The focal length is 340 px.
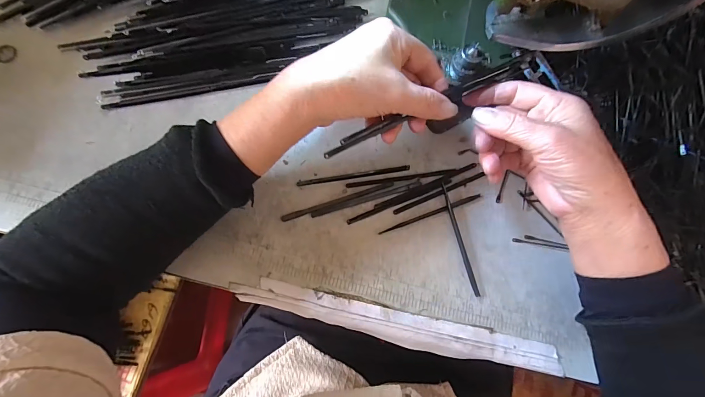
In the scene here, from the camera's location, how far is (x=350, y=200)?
294 mm

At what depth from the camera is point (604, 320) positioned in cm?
25.5

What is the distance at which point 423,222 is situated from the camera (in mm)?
293

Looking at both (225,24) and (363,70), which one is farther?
(225,24)

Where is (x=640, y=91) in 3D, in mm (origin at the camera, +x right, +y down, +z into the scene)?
(249, -93, 295)

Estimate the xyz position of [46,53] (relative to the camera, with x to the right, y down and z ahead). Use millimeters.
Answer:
(-277, -131, 309)

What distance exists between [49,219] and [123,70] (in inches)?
6.74

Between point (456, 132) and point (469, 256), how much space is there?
11.4 cm

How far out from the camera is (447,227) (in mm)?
293

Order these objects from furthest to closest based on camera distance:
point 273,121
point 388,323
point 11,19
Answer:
point 11,19 → point 388,323 → point 273,121

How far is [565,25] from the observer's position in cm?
22.7

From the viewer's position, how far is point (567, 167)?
227mm

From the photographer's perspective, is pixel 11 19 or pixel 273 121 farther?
pixel 11 19

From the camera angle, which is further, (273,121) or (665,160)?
(665,160)

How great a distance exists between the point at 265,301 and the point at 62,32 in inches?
12.22

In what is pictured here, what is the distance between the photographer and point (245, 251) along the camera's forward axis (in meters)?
0.28

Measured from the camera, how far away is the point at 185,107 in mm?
302

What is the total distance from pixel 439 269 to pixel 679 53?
0.27 meters

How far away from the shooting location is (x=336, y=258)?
28.1 centimetres

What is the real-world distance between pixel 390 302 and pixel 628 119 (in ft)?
0.87

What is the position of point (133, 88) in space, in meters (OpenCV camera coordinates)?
(-0.196, -0.098, 0.305)

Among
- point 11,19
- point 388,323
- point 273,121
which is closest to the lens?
point 273,121

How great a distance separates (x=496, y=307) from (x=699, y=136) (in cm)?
22.8
